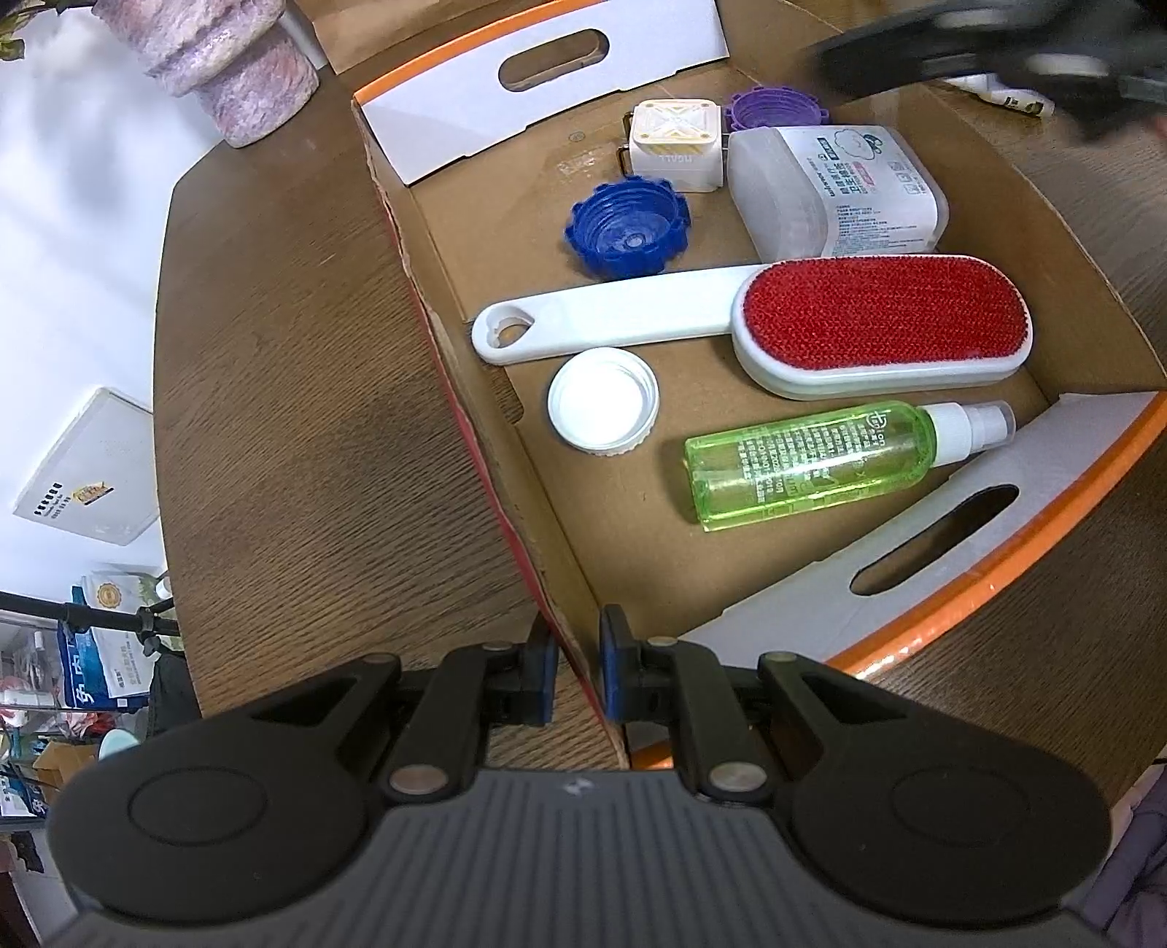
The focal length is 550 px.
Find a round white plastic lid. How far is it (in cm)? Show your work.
Location: (603, 401)
Edges: (547, 402), (659, 402)
Size in pixels = 659 - 547 = 112 px
Actual size: about 4.2 cm
Depth = focal length * actual size / size in pixels = 550 * 4.2 / 112 = 20.6 cm
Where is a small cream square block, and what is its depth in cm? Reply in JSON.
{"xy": [676, 144], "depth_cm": 20.8}
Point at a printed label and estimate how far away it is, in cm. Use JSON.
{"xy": [839, 190], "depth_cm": 17.3}
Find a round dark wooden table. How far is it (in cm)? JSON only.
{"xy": [292, 408], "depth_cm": 25.8}
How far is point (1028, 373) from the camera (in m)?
0.178
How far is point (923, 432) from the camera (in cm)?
16.0
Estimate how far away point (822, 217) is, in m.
0.175
